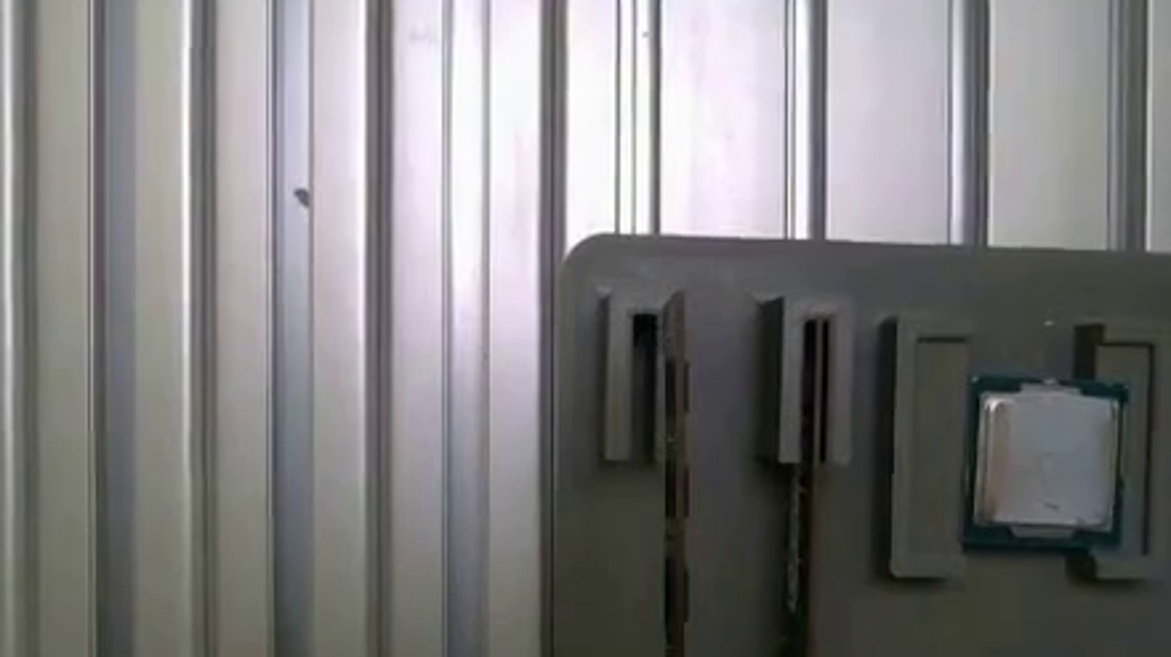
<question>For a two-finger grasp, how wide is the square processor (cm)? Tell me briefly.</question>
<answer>The width across the square processor works out to 3.4 centimetres.</answer>
